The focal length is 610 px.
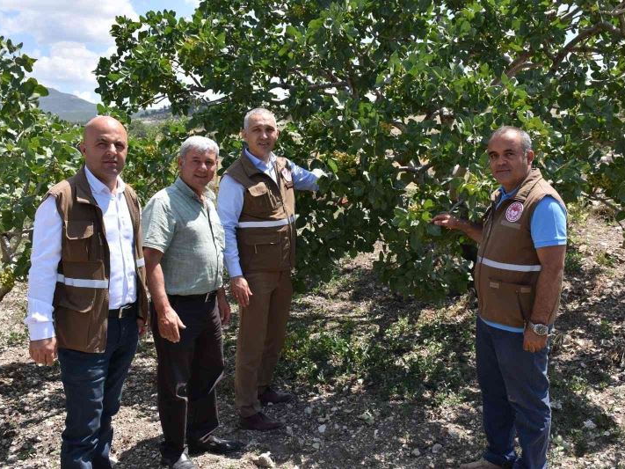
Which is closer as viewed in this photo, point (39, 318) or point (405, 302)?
point (39, 318)

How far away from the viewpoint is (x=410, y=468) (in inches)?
139

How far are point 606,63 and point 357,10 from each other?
2.06m

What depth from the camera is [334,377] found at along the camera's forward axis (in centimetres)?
465

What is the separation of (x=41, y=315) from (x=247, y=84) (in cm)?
251

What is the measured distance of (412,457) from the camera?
3652 millimetres

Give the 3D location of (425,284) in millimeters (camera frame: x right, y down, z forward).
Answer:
(777, 346, 4218)

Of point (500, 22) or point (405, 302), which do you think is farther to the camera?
point (405, 302)

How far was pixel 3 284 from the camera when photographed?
4.15 metres

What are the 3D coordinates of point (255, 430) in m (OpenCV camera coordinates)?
(-0.37, 1.26, 3.94)

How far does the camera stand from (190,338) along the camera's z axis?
3302 millimetres

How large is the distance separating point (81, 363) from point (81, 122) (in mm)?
2764

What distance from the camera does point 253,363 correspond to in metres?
3.85

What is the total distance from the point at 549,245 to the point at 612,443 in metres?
1.68

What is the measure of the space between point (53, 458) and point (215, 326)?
1.32 metres

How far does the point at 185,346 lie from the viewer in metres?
3.29

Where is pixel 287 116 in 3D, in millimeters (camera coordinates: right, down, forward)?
(-204, -945, 4913)

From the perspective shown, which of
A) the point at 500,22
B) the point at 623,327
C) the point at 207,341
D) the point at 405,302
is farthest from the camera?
the point at 405,302

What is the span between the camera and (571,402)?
4.10 metres

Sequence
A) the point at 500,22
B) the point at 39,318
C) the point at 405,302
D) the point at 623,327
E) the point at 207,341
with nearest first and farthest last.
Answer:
the point at 39,318
the point at 207,341
the point at 500,22
the point at 623,327
the point at 405,302

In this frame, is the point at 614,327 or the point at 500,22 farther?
the point at 614,327

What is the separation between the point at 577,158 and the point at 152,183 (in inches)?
116

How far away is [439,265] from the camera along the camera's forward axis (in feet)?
13.9
